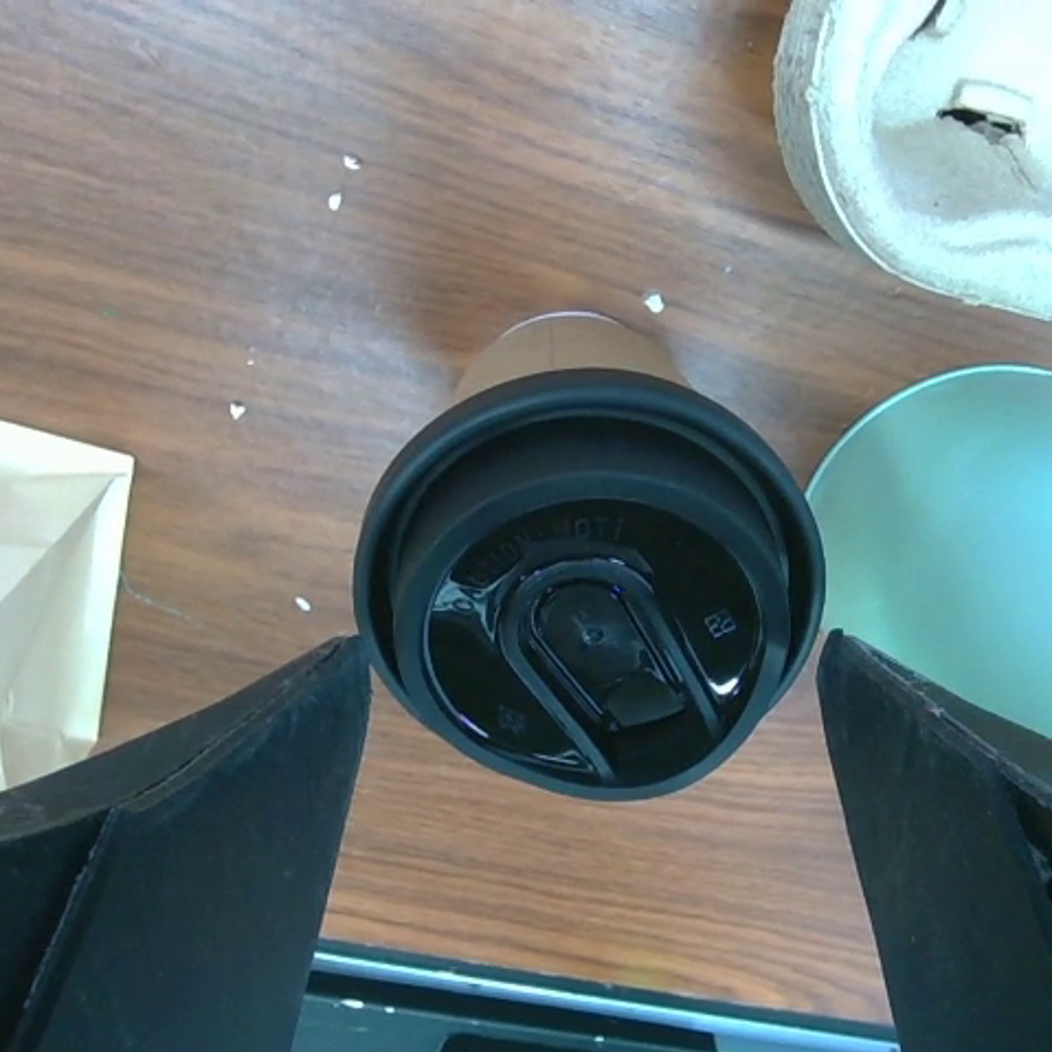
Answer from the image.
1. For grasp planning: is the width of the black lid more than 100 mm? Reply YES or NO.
NO
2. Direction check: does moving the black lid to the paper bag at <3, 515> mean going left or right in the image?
left
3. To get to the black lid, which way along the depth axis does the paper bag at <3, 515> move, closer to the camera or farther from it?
closer
